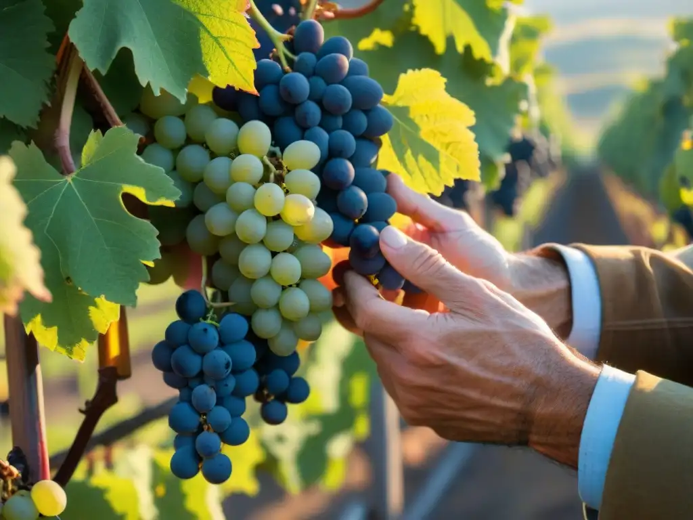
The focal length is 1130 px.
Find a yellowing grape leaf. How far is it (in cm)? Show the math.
Position in the image: (88, 235)
Edge pixels: (70, 355), (112, 128)
Size in pixels = sqrt((112 - 70)**2 + (355 - 128)**2) = 231 px
Actual size ~ 12.8 cm
Distance = focal length * actual size / size in pixels = 1130 * 12.8 / 231 = 62.6 cm
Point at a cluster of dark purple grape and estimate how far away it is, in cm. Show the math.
Position in the image: (220, 384)
Edge pixels: (202, 294), (218, 483)
Size in pixels = sqrt((218 - 202)**2 + (483 - 294)**2) = 190 px
Actual size ~ 11.7 cm
Distance = focal length * actual size / size in pixels = 1130 * 11.7 / 190 = 69.6 cm
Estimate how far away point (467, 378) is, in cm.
80.8
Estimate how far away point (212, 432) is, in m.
0.690
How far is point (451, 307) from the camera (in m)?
0.788
